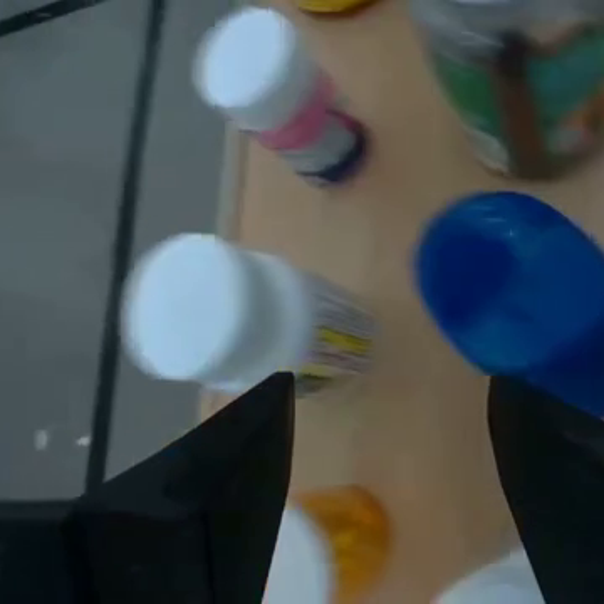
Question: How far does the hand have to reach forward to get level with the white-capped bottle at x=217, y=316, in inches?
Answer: 1.8 in

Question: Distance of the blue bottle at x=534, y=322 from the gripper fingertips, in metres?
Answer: 0.034 m

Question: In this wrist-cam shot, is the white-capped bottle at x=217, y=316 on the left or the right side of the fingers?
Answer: left

